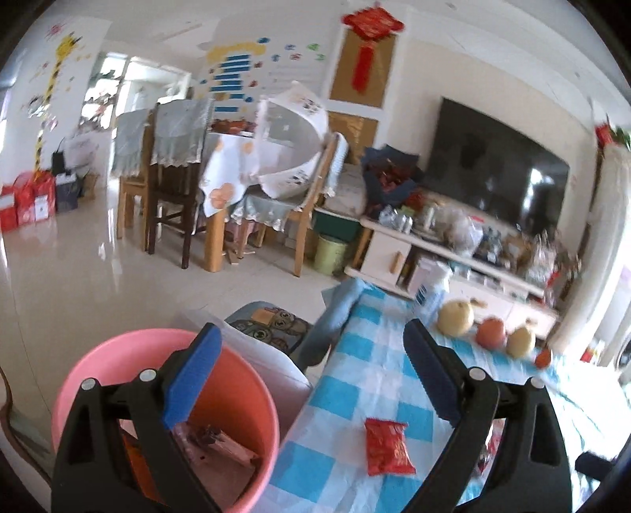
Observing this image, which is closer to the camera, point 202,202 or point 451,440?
point 451,440

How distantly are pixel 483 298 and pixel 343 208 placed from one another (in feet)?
3.659

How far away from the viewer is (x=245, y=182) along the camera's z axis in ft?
3.837

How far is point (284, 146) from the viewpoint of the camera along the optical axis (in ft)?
4.366

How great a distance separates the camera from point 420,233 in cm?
136.7

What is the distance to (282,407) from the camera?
26.3cm

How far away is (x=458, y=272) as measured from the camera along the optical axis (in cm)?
133.6

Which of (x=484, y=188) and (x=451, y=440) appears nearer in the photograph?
(x=451, y=440)

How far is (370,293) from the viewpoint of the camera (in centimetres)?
54.9

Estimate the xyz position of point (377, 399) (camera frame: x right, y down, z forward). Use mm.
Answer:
(85, 183, 266)

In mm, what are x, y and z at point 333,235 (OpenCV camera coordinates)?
(141, -149, 1595)

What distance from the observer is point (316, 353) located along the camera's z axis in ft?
1.359

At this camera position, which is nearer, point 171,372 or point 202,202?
point 171,372

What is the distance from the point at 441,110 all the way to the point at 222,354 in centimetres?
180.5

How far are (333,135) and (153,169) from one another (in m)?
1.048

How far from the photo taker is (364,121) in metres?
1.507

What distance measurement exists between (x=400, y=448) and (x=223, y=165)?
1.236 metres

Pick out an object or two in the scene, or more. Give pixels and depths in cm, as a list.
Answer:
- round pink plastic bin (118,355): 18.3 cm
